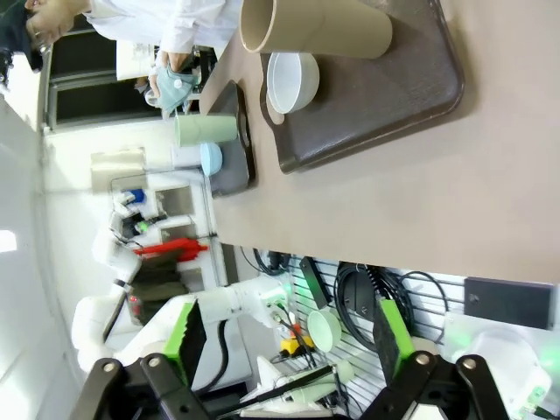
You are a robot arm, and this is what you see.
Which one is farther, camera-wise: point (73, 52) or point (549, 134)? Point (73, 52)
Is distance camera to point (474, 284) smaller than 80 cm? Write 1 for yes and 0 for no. 1
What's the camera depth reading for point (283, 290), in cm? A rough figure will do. 102 cm
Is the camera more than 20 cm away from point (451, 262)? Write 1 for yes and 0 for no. 1
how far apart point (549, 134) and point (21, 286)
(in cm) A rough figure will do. 367 cm
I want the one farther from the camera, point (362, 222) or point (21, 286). Point (21, 286)
